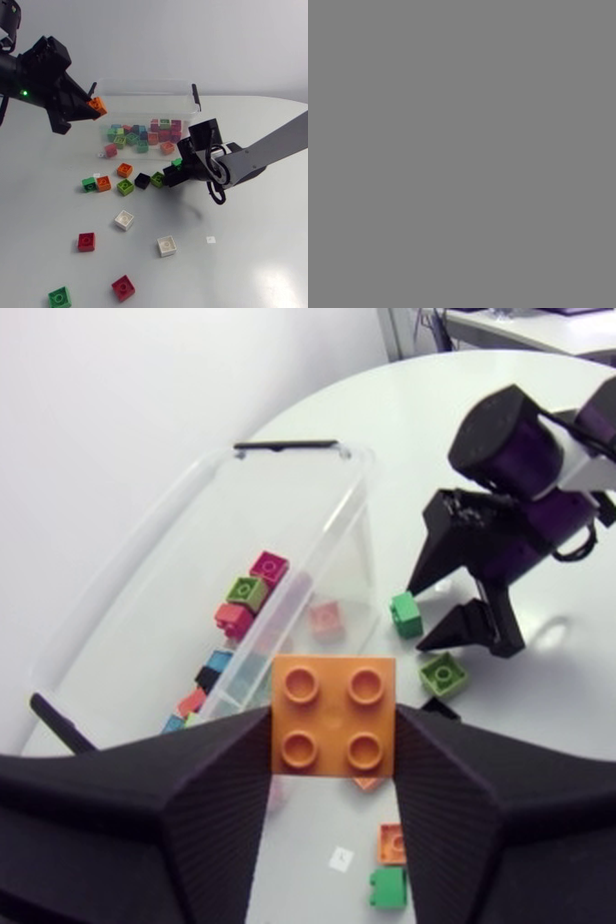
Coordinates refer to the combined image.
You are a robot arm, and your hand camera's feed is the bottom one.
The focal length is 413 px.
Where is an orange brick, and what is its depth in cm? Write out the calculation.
Location: (334, 699)
Edges: (332, 655), (332, 777)
Apparent span = 777 - 655 = 122 px
True span: about 3.1 cm
Distance = focal length * true span / apparent span = 413 * 3.1 / 122 = 10.5 cm
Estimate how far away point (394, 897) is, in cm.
22.8
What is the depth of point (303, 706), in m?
0.101
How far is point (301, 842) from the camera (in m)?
0.297
